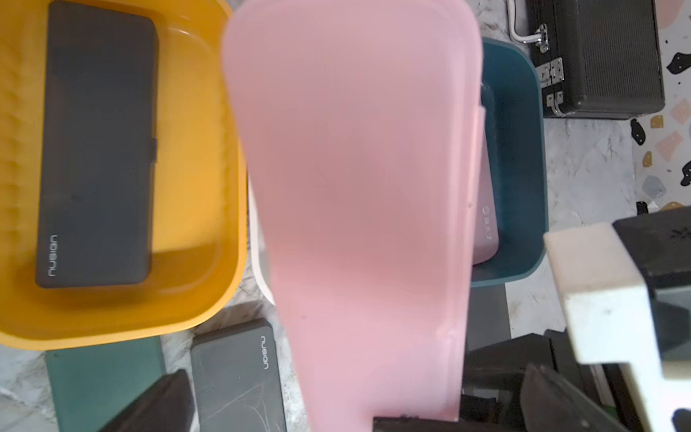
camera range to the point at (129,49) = 259 millimeters
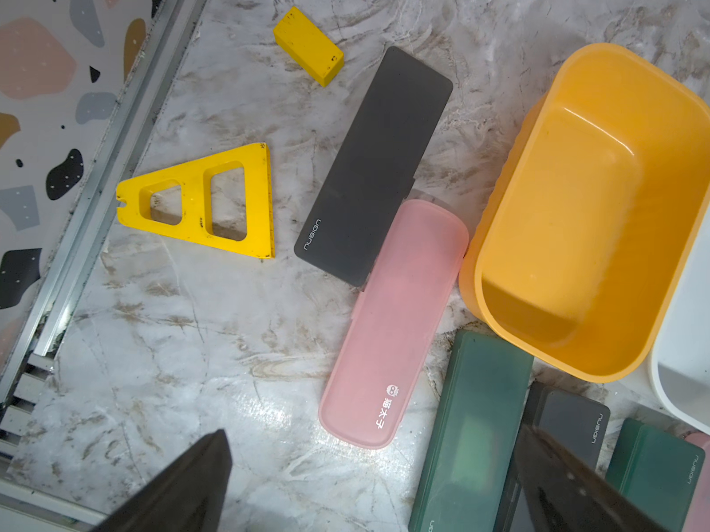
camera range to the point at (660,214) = 260 millimeters
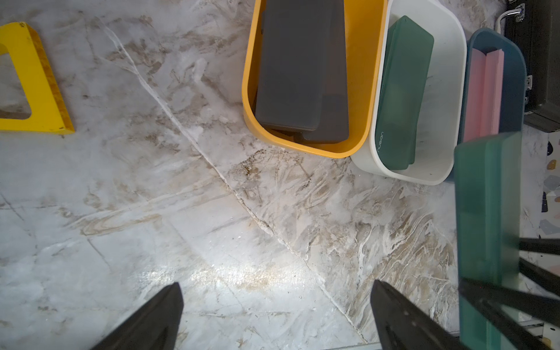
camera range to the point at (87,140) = 210 millimeters
